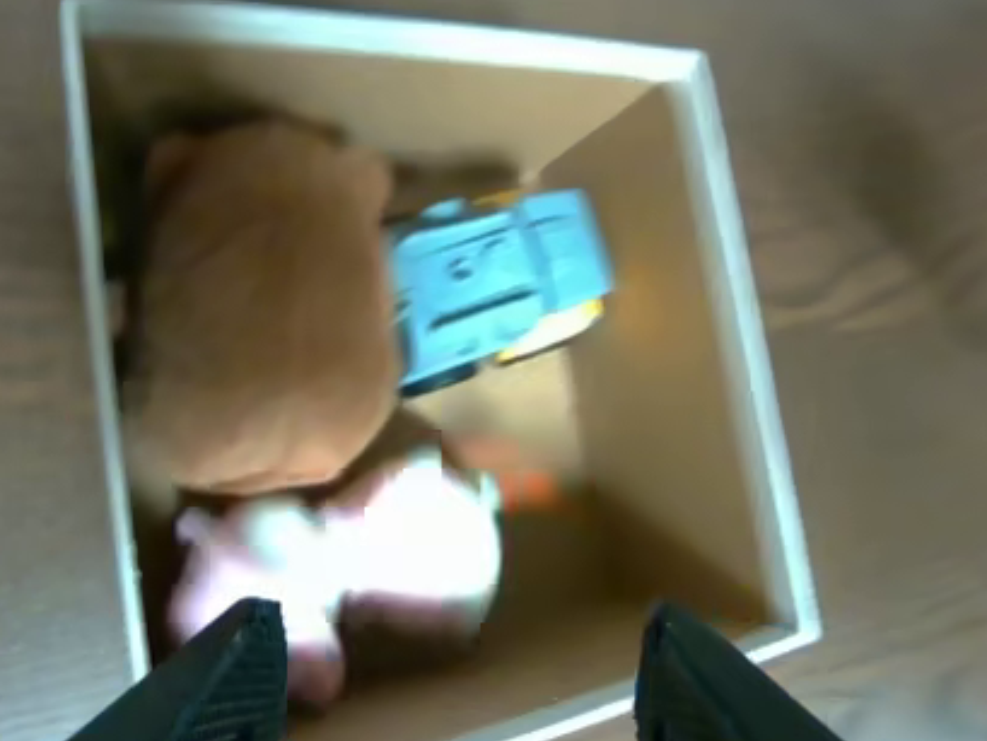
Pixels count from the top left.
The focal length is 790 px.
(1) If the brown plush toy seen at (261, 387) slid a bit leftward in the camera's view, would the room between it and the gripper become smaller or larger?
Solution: larger
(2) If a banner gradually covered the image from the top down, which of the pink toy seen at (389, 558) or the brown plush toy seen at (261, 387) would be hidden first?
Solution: the brown plush toy
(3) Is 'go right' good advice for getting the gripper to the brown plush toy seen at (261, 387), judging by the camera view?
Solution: no
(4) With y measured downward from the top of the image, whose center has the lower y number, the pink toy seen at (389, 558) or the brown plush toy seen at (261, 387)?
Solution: the brown plush toy
